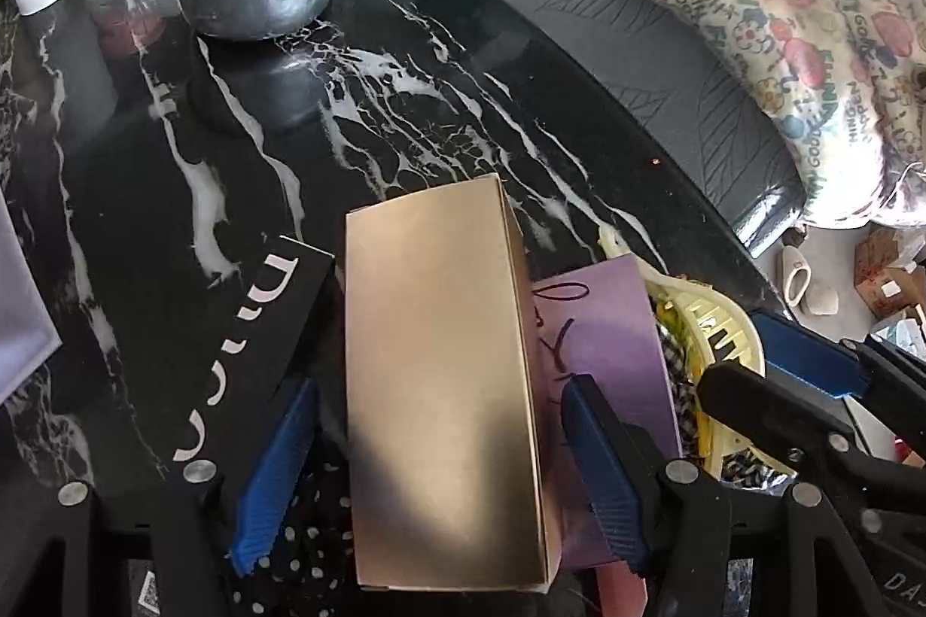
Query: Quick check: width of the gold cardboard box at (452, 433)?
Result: 1.7 in
